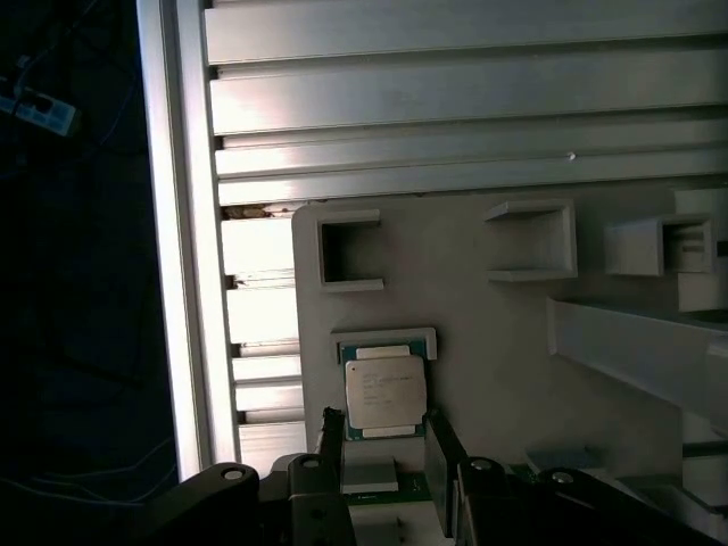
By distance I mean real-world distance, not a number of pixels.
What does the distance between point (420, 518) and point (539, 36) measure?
0.932 feet

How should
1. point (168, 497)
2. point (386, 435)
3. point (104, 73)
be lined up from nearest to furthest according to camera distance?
point (168, 497) → point (386, 435) → point (104, 73)

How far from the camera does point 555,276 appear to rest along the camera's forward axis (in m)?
0.214

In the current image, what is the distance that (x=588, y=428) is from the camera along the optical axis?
0.259 metres

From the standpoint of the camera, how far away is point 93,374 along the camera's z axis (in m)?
1.096

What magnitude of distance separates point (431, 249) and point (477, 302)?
0.128 ft

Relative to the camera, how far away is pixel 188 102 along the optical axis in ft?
0.835

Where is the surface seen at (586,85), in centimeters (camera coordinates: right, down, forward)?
(12.8, -11.1, 25.4)

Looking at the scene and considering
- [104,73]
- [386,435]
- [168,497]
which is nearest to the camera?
[168,497]

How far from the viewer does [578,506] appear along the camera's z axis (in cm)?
9.5

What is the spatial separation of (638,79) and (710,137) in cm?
5.4

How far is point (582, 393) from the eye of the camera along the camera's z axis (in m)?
0.258

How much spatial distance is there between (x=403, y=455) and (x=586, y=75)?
0.241m

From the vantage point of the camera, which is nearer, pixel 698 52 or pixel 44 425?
pixel 698 52

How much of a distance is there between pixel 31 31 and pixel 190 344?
1231mm

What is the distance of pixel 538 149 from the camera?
0.843 ft

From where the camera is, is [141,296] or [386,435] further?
[141,296]

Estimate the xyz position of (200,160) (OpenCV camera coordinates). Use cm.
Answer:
(-9.2, -6.9, 25.6)

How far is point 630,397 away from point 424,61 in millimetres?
227

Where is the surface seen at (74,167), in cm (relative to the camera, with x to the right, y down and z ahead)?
(-69.0, -27.3, 107.2)

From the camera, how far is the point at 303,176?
0.257m

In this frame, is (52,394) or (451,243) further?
(52,394)

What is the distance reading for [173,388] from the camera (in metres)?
0.261
